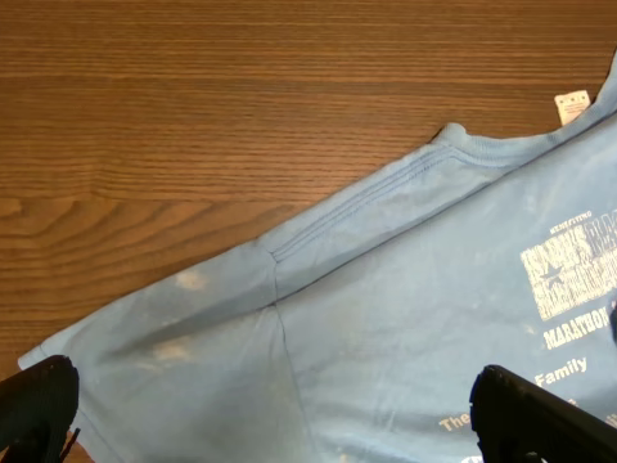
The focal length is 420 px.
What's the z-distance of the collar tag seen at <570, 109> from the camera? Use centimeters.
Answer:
About 32.6 centimeters from the camera.
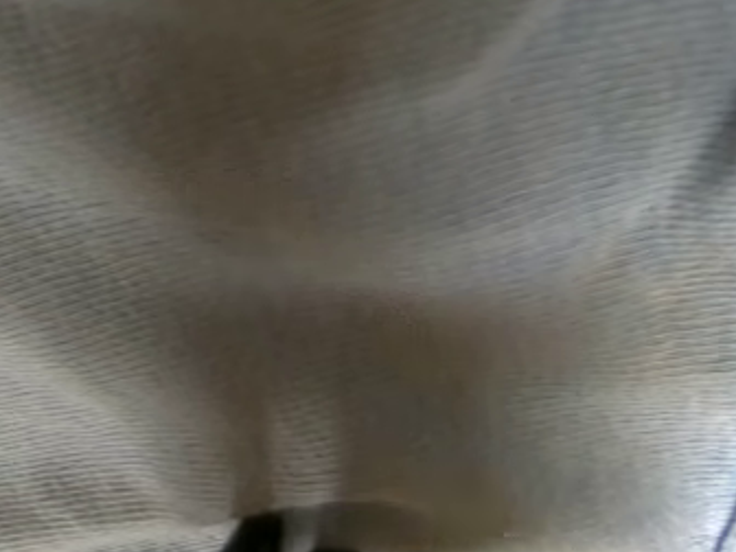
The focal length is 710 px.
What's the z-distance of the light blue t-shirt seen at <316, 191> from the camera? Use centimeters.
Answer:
About 7.1 centimeters from the camera.
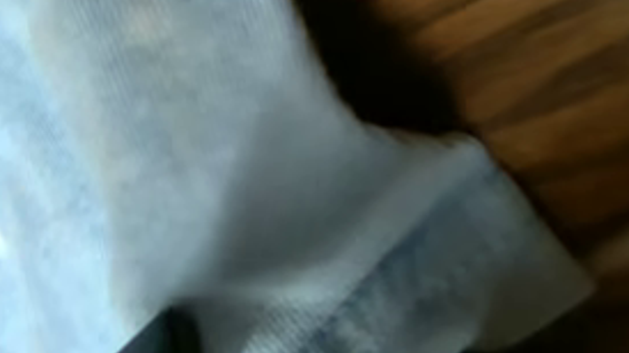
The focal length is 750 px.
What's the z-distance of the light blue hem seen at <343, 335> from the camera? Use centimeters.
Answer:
About 9.2 centimeters from the camera.
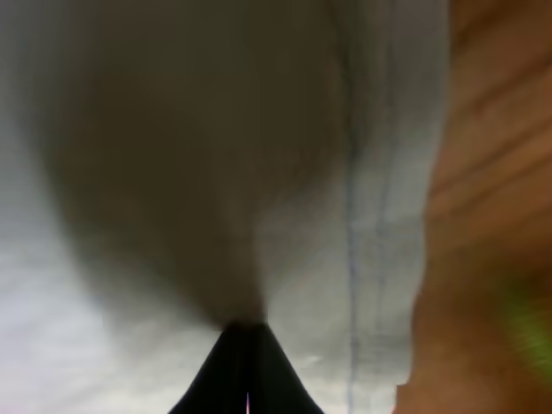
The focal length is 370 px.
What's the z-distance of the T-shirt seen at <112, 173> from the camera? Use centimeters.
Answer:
About 6.9 centimeters from the camera.
